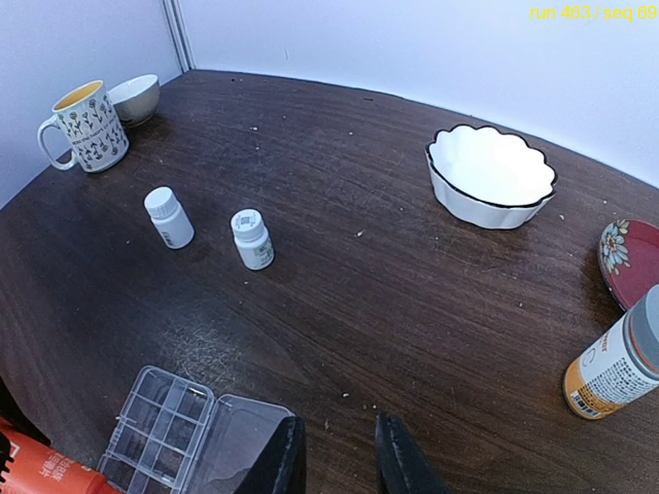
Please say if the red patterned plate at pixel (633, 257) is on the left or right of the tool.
right
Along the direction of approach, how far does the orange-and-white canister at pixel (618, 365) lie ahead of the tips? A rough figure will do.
0.05 m
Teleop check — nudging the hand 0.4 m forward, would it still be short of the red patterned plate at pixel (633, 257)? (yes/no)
no
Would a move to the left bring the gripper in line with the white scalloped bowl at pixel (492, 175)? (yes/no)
no
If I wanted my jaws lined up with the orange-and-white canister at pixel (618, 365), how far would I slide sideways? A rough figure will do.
right 0.17 m
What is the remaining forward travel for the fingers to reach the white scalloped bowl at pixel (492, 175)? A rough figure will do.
0.30 m
